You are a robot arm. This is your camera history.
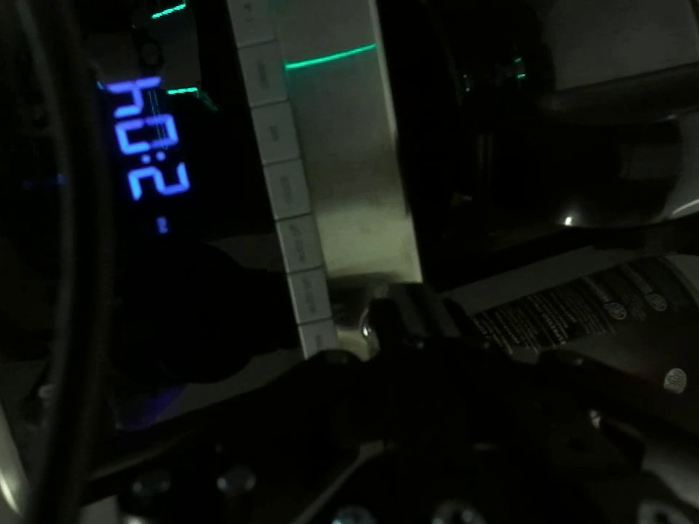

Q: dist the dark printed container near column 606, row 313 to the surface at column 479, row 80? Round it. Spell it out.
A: Nineteen centimetres
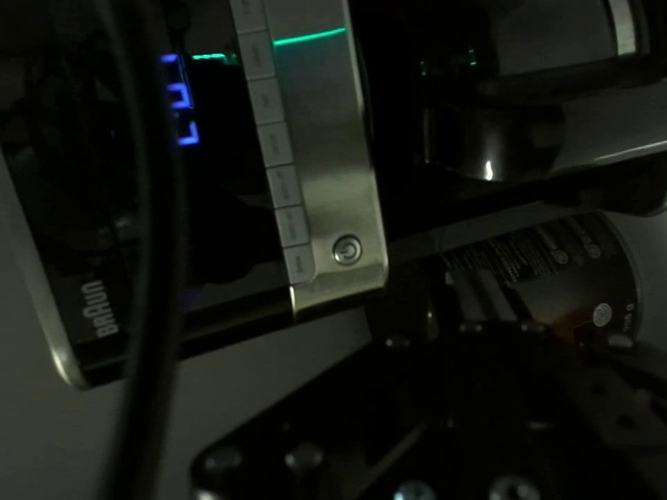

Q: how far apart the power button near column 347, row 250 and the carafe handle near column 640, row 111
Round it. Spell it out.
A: Thirteen centimetres
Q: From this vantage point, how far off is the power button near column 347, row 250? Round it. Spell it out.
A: Twenty-one centimetres
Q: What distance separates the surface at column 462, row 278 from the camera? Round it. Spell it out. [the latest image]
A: Sixteen centimetres
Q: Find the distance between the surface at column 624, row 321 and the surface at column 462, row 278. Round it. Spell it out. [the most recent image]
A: Twenty-eight centimetres
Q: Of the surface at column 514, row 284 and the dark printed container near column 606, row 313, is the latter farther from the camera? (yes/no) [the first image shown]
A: Yes
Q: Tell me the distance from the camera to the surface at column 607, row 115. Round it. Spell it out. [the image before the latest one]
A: Seventeen centimetres
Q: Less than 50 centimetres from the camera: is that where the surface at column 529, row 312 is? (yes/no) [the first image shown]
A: Yes
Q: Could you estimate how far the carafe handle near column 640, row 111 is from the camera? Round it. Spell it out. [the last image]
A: Twenty centimetres
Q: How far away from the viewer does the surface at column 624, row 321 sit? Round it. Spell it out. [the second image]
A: Thirty-six centimetres
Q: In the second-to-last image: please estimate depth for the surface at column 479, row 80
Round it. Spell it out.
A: Twenty centimetres
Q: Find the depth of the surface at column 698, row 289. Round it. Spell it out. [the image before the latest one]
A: Thirty-four centimetres
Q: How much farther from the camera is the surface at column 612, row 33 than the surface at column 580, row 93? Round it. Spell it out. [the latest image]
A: Five centimetres
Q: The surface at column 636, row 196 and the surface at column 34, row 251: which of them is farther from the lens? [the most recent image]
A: The surface at column 636, row 196
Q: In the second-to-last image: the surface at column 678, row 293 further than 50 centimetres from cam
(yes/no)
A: No
